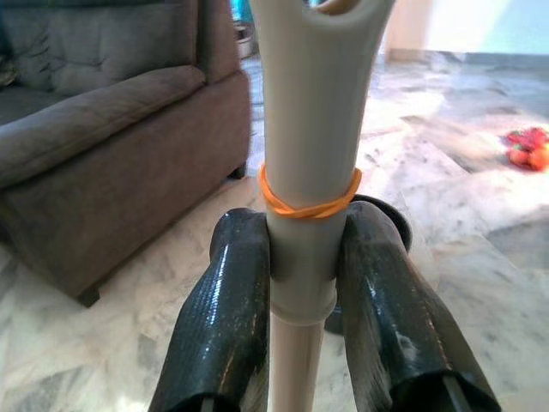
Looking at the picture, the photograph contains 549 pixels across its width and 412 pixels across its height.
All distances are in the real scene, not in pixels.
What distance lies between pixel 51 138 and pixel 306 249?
94.8 centimetres

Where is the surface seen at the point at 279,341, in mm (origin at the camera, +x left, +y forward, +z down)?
(-1, 111, 43)

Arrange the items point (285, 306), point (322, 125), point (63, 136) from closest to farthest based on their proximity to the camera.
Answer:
point (322, 125)
point (285, 306)
point (63, 136)

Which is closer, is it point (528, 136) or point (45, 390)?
point (45, 390)

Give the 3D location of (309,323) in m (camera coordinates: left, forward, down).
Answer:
(-0.009, 0.105, 0.035)

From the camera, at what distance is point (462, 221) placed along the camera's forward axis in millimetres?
1217

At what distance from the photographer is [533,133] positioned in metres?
1.419

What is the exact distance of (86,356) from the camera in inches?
37.16

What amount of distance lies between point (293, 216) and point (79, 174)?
37.37 inches

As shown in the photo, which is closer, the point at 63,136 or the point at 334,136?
the point at 334,136

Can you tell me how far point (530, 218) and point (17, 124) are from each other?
5.124 feet

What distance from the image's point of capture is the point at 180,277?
3.724 ft

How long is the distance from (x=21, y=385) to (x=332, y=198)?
1.155 meters

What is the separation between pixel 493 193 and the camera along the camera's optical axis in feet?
4.333

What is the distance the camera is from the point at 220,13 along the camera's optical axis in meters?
1.132

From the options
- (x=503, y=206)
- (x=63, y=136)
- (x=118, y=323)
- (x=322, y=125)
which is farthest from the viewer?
(x=503, y=206)

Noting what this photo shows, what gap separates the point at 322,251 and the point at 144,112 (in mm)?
993

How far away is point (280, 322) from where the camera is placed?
0.104m

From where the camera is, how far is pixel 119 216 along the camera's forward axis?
99.0 centimetres

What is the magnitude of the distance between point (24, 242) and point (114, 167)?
0.285 meters

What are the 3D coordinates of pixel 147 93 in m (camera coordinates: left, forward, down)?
(0.361, 0.968, -0.307)

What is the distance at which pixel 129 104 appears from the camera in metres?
0.933

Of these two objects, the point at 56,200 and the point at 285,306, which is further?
the point at 56,200
